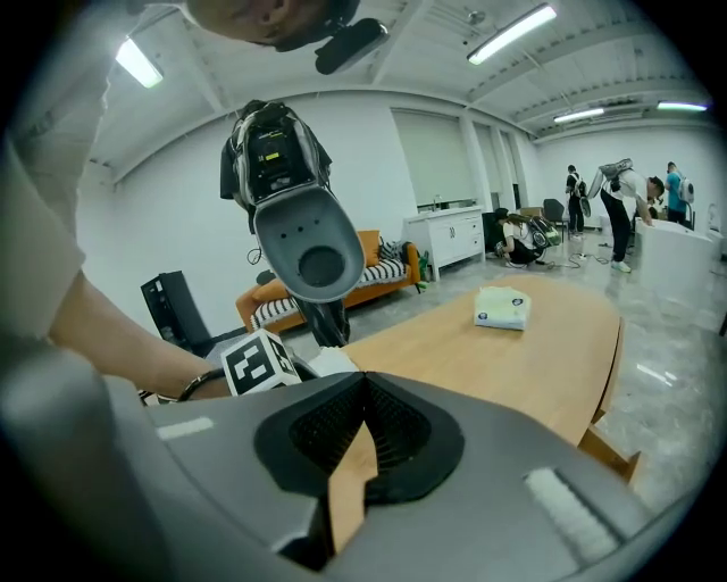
Distance of pixel [457, 267] from the lens in m? No need to be exact. Looking through the camera, pixel [457, 267] is about 2.2 metres away.
Distance of pixel [415, 370] from the lens in m? No need to be exact. Looking through the camera, pixel [415, 370] is about 0.3 metres away.
Distance of pixel [406, 205] from the lens in m? No need to be exact. Looking through the camera, pixel [406, 205] is about 2.1 metres away.
Distance of pixel [510, 294] from the lens in m? No need to be exact. Looking through the camera, pixel [510, 294] is about 0.4 metres away.
Distance of pixel [494, 269] from the lens in m? No need to be exact. Looking through the camera, pixel [494, 269] is about 1.8 metres away.
Distance of pixel [483, 262] from the lens in m? No need to be exact. Looking through the camera, pixel [483, 262] is about 2.1 metres away.
Straight-line distance, pixel [494, 269] to pixel [233, 352] in m? No need to be exact. Between pixel [494, 269] and pixel [233, 352], the distance is 2.3 metres.
